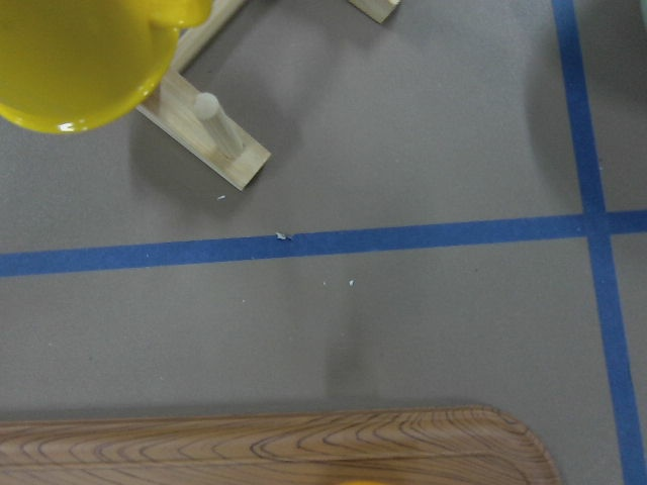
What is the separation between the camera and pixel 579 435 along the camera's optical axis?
0.622ft

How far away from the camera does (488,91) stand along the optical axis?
212 mm

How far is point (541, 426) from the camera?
190 mm

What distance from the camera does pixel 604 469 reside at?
0.615 feet

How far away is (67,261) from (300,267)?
10.0cm

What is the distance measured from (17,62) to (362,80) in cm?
13.7

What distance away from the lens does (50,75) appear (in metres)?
0.127

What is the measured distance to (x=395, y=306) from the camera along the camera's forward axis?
7.76 inches

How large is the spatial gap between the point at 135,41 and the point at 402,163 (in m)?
0.115

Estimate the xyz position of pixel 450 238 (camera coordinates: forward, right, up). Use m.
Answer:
(0.201, 0.054, 0.002)

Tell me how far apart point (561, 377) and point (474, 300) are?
0.047m

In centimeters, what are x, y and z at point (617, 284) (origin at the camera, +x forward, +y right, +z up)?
(19.8, 12.4, -1.7)

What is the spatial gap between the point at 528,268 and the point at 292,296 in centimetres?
10.1

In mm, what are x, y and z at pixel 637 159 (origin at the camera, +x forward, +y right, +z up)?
(207, 139, 38)

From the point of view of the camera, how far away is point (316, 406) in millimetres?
191

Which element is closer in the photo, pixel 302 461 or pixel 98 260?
pixel 302 461

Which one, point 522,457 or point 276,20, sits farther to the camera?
point 276,20

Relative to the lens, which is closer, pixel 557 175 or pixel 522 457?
pixel 522 457

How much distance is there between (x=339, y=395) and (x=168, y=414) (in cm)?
7.0

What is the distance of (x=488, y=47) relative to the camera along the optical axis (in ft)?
0.702

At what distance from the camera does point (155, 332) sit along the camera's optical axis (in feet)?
0.644
